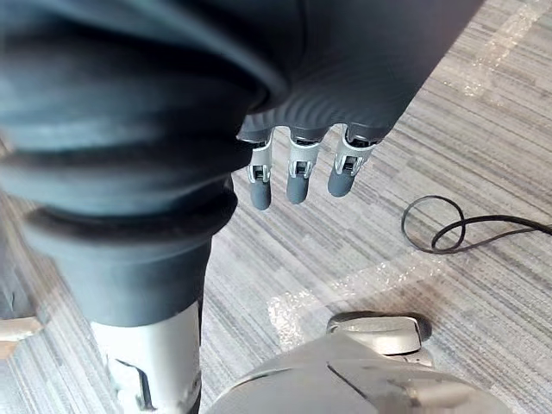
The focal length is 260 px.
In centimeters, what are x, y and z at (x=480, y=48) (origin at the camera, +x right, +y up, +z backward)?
(48.2, 38.6, -58.8)

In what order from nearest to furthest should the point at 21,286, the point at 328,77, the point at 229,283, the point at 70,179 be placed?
1. the point at 70,179
2. the point at 328,77
3. the point at 229,283
4. the point at 21,286

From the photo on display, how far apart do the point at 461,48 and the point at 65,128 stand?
827 millimetres

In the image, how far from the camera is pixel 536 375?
1.412ft

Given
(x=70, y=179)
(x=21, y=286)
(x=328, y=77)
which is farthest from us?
(x=21, y=286)

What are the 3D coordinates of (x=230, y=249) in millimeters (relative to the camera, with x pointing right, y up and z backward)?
(-99, -83, -658)

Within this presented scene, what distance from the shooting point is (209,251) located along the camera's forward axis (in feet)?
0.24

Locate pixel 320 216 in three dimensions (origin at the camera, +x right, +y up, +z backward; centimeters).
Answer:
(11.8, 0.0, -61.0)

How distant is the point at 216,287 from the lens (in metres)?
0.65

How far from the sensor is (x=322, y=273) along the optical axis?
58.0cm

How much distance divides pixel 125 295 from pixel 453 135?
2.246ft

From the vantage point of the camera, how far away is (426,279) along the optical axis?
1.691ft

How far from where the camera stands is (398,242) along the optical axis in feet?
1.79

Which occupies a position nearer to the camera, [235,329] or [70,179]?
[70,179]

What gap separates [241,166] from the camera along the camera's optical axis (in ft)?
0.21

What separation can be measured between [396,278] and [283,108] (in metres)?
0.54

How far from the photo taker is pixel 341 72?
69 millimetres

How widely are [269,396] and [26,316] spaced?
105.4 centimetres

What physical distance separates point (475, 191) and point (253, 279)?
507mm

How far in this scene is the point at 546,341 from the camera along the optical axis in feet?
1.44

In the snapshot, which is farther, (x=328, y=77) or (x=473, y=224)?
(x=473, y=224)

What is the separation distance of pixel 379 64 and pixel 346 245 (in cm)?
53.7

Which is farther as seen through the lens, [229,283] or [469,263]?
[229,283]
